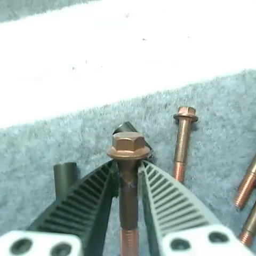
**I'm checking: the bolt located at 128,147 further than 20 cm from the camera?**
No

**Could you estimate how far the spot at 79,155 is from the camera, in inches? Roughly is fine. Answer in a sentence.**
The spot at 79,155 is at a depth of 8 in.

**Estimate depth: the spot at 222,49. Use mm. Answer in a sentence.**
Looking through the camera, the spot at 222,49 is about 224 mm away.

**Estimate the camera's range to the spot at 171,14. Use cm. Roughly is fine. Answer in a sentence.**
Relative to the camera, the spot at 171,14 sits at a depth of 23 cm.

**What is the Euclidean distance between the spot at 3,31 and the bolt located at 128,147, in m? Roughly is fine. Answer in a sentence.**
The spot at 3,31 and the bolt located at 128,147 are 0.20 m apart.

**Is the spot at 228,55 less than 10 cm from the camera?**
No

